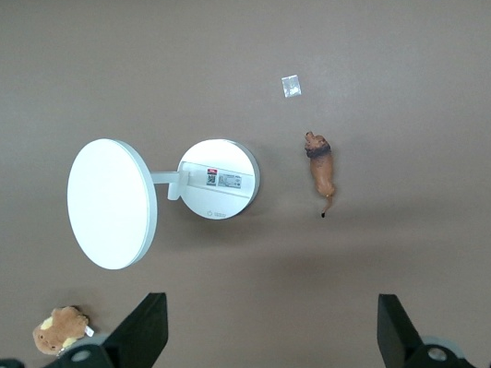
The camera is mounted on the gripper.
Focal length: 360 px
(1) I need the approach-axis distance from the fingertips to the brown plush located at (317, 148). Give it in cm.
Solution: Close to 30.5 cm.
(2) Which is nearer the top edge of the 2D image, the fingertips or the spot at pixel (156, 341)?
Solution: The fingertips are closer to the top edge than the spot at pixel (156, 341).
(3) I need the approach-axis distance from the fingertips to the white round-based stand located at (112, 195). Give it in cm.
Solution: Close to 15.2 cm.
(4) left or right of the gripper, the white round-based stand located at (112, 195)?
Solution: Left!
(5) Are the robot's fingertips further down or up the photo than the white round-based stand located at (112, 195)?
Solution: In the photo, the robot's fingertips appear further down.
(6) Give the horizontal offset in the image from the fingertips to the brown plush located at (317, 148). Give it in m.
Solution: 0.036 m to the right, approximately.
